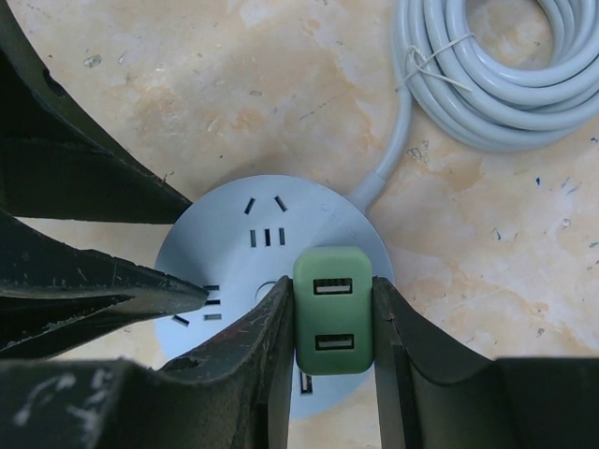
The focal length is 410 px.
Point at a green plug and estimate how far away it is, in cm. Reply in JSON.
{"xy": [330, 268], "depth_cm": 13.0}
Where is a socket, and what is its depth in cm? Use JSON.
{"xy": [270, 215], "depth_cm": 17.5}
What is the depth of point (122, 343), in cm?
20.6
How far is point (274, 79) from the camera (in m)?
0.204
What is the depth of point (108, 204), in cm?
16.1
